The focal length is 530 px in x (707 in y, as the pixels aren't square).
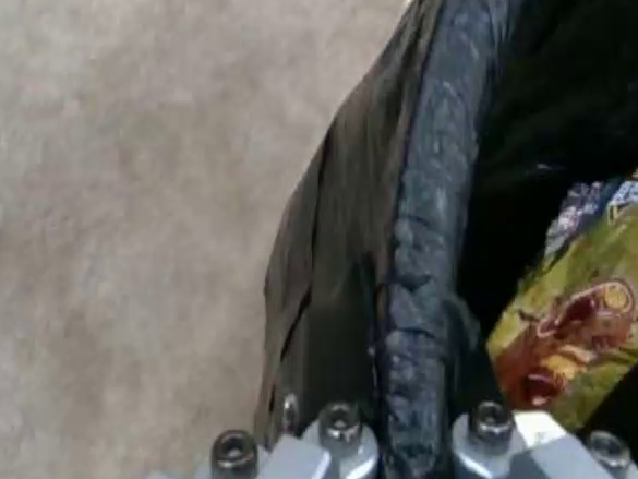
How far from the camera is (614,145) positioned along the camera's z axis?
219 mm

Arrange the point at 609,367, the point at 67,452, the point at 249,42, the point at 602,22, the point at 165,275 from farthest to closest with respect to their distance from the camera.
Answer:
the point at 249,42, the point at 165,275, the point at 67,452, the point at 609,367, the point at 602,22

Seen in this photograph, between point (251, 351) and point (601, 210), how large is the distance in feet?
0.681

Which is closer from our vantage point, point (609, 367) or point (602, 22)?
point (602, 22)

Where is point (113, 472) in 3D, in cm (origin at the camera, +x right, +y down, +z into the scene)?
(-11.5, 9.9, 29.6)

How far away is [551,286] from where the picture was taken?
0.814 ft

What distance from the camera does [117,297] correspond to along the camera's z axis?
31.8cm

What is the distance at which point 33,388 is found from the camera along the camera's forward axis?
0.961 ft

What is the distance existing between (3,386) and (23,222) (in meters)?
0.071

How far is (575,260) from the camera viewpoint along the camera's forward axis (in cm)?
23.9

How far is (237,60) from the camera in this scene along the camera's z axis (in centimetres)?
38.0

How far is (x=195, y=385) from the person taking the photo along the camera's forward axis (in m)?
0.321

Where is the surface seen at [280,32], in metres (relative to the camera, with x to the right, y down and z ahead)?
(-0.027, -0.112, 0.396)

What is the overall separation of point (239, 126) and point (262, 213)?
0.048m

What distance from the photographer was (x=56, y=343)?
0.989 feet

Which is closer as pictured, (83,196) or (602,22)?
(602,22)

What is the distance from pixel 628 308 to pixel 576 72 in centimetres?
8.9

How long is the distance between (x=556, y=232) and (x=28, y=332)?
11.03 inches

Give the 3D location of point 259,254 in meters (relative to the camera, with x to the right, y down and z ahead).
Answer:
(-0.039, 0.008, 0.352)

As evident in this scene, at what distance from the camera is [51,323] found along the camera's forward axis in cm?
30.3

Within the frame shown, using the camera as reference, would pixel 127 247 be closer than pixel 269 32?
Yes

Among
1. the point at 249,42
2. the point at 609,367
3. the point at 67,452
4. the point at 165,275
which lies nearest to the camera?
the point at 609,367

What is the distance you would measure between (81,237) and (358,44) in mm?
226
